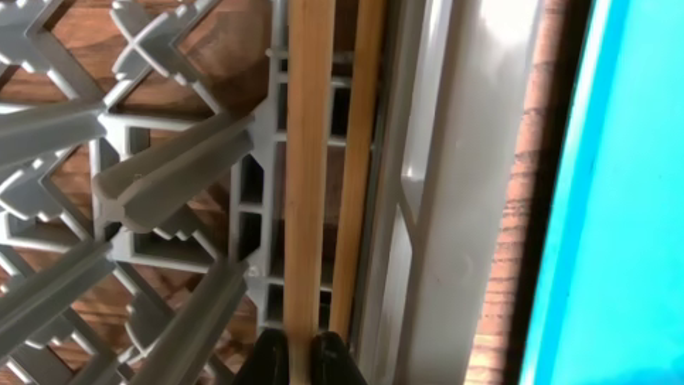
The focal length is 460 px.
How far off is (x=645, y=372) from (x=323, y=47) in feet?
0.600

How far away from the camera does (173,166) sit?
0.308 ft

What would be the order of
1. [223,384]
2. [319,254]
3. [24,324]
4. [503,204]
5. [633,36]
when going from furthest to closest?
[223,384]
[633,36]
[24,324]
[319,254]
[503,204]

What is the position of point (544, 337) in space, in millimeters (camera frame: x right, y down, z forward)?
(73, 52, 173)

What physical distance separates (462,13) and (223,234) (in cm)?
12.8

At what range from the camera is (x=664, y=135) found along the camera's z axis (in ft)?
0.515

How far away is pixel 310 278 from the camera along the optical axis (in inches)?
3.51

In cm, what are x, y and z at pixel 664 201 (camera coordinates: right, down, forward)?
(10.8, 0.3, 16.3)

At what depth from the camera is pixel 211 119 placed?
13.8 cm

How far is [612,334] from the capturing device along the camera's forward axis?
17.9 cm

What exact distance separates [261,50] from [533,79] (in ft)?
0.296

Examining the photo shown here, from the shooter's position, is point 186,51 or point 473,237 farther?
point 186,51

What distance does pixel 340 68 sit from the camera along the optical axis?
5.74 inches

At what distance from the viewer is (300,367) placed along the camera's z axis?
0.095 m

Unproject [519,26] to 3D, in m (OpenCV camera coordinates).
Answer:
(0.021, -0.020, 0.057)

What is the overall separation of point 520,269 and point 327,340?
4.41 inches

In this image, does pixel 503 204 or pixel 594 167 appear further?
pixel 594 167

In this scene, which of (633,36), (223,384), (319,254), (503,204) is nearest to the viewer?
(503,204)

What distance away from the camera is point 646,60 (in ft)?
0.494

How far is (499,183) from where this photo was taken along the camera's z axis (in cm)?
6.3

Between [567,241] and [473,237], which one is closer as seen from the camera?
[473,237]

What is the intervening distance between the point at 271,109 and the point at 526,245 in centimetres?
10.4

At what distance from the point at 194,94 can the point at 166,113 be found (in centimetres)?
1.3
